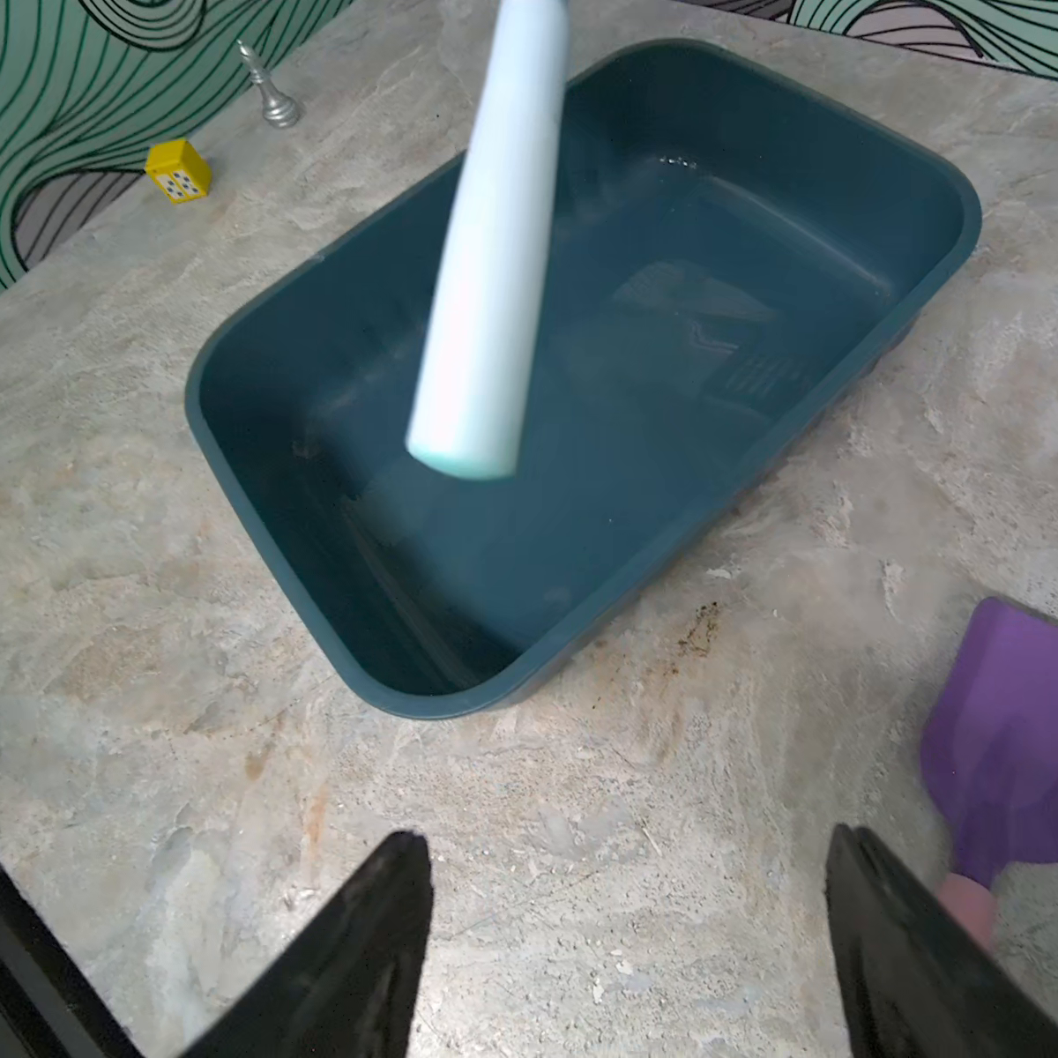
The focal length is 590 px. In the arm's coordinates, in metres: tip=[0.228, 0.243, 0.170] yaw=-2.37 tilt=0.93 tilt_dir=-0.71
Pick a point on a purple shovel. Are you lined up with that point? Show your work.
Purple shovel: pixel (1037, 733)
Spot straight below the gripper: (657, 850)
Gap right in the picture ≈ 0.150 m
Gap up in the picture ≈ 0.041 m
Picture right, in the arm's axes = (cos(yaw), sin(yaw)) = (cos(-2.37), sin(-2.37)) = (-0.717, -0.697)
Picture up, in the arm's axes = (-sin(yaw), cos(yaw)) = (0.697, -0.717)
Move = gap right · picture right + gap up · picture up = 0.150 · (-0.717, -0.697) + 0.041 · (0.697, -0.717) = (-0.079, -0.134) m
New position = tip + move = (0.228, 0.243) + (-0.079, -0.134) = (0.149, 0.109) m
Length of the move = √((-0.079)² + (-0.134)²) = 0.156 m
Lined up (within 0.02 m)? 0.156 ≥ 0.02, so no
